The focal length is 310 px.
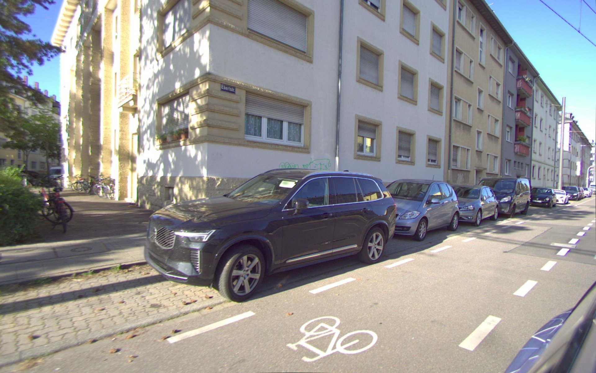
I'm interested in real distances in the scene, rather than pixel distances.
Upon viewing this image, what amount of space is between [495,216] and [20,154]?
74.9 metres

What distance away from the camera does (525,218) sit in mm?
13848

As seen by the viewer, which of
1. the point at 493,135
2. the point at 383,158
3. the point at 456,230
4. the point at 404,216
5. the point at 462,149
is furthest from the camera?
the point at 493,135

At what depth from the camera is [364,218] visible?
5773mm

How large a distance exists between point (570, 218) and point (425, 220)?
35.9 ft

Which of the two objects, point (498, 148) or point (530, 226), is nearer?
point (530, 226)

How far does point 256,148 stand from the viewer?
955 cm

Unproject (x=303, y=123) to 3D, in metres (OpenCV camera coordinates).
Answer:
(0.35, -2.05, 11.07)

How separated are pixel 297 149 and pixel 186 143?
3.61 meters

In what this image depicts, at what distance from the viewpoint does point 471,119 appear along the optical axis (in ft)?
74.3

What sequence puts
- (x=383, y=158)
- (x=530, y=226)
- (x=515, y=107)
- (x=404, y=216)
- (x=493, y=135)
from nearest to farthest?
(x=404, y=216) → (x=530, y=226) → (x=383, y=158) → (x=493, y=135) → (x=515, y=107)

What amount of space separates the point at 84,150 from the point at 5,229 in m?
20.8

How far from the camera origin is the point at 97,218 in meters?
8.98

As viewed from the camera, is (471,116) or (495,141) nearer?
(471,116)

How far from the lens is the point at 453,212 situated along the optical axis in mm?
9735

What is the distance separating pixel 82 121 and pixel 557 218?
30019 mm

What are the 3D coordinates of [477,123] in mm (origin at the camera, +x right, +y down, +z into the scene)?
(13858, -4271, 23211)

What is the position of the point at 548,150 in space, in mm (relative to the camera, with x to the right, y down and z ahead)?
(36003, -4405, 43625)

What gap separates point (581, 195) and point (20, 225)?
47518mm

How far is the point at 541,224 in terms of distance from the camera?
38.3 ft

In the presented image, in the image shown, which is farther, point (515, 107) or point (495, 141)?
point (515, 107)

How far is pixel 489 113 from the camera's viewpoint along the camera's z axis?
25.1 meters

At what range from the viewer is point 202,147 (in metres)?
8.66
